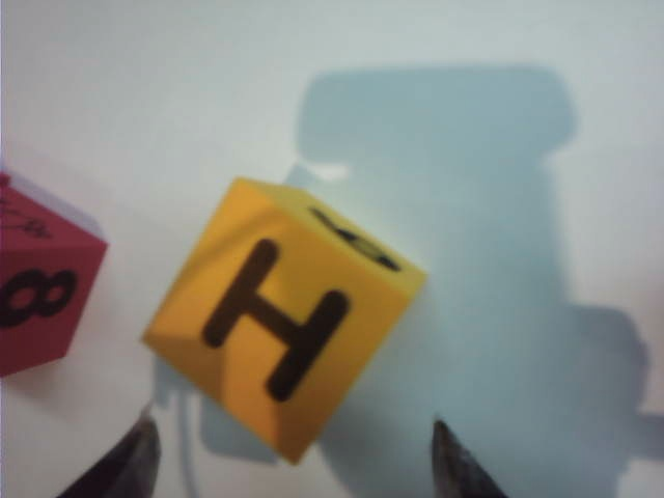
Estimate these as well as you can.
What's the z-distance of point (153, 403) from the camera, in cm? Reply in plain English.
The camera depth at point (153, 403) is 17.3 centimetres.
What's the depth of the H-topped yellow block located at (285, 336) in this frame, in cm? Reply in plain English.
The z-distance from the camera to the H-topped yellow block located at (285, 336) is 10.1 centimetres.
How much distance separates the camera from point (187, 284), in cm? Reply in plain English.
The range from the camera to point (187, 284) is 10.6 centimetres.
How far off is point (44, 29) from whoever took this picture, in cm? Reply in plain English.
The camera depth at point (44, 29) is 17.2 centimetres.
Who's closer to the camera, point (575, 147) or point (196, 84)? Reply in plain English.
Of point (575, 147) and point (196, 84), the camera is closer to point (575, 147).
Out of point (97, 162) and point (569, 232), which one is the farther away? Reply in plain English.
Of point (97, 162) and point (569, 232), the more remote from the camera is point (97, 162).
